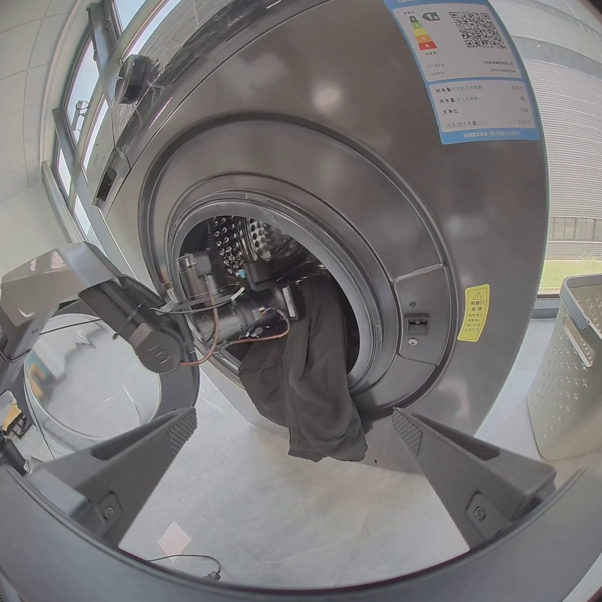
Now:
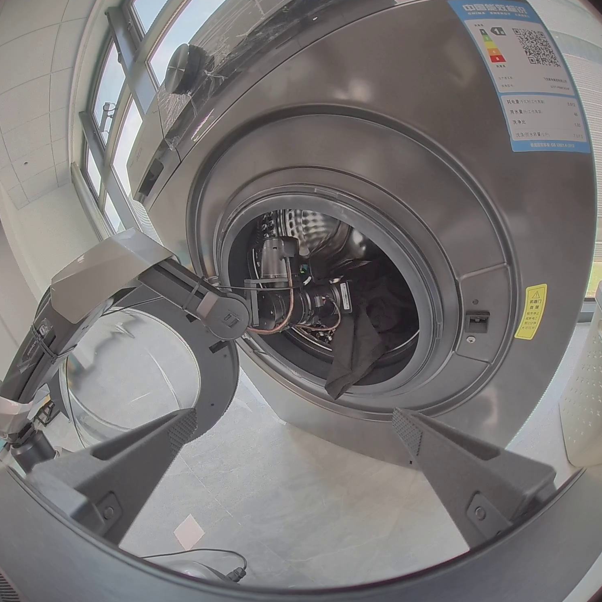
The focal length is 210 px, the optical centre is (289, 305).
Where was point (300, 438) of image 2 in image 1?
[267, 441]
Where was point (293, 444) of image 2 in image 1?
[261, 447]
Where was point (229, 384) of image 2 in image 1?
[189, 392]
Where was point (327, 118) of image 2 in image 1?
[255, 125]
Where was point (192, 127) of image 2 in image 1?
[139, 135]
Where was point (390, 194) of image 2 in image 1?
[318, 198]
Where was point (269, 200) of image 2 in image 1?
[207, 207]
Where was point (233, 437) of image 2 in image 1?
[202, 442]
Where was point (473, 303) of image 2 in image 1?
[410, 306]
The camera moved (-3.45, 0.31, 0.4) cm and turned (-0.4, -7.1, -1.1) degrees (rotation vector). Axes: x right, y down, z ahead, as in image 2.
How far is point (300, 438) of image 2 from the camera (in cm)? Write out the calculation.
Match in image 1: (267, 441)
Lens distortion: too large to triangulate
Depth by eye ≈ 57.8 cm
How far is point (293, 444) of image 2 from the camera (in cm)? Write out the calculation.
Match in image 1: (261, 447)
Lens distortion: too large to triangulate
Depth by eye ≈ 57.0 cm
